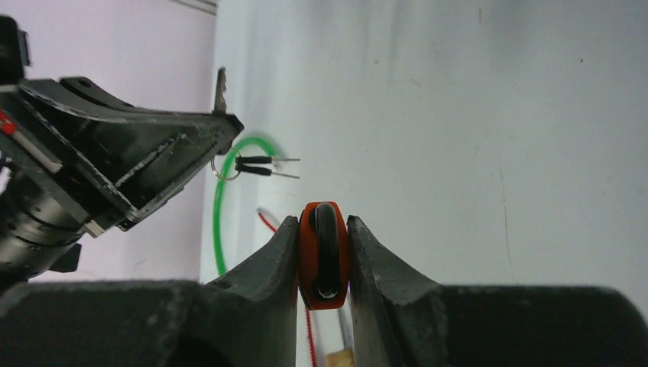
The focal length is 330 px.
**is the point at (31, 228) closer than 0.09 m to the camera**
No.

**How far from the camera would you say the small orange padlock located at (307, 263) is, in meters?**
Roughly 0.120 m.

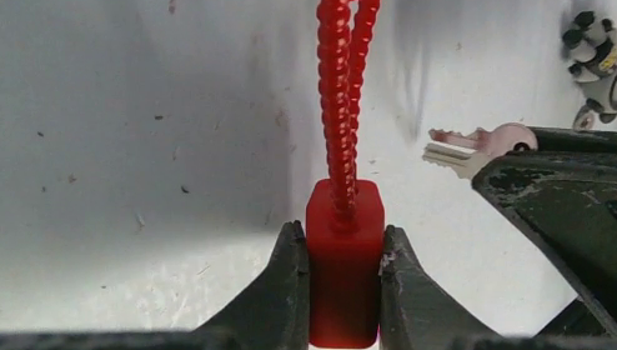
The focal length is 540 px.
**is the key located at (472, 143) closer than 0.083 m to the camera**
No.

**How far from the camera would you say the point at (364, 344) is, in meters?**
Roughly 0.132 m.

